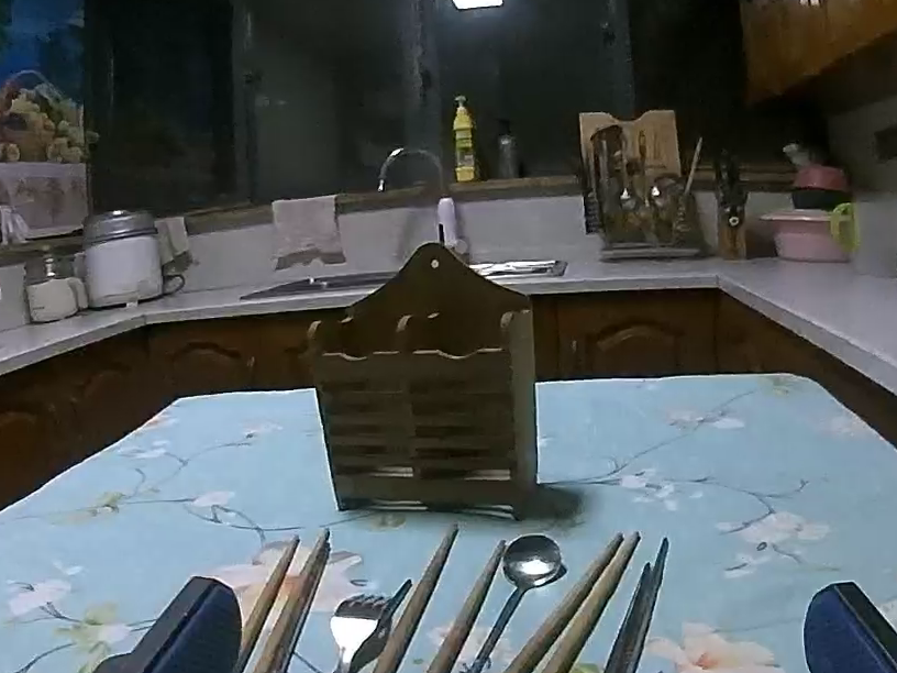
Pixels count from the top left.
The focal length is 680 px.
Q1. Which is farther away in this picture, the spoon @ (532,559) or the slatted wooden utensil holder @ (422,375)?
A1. slatted wooden utensil holder

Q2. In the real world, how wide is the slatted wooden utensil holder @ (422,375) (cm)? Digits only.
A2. 16

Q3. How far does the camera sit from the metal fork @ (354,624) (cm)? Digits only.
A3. 34

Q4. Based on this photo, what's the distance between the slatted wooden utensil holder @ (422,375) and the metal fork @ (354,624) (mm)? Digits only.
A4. 174

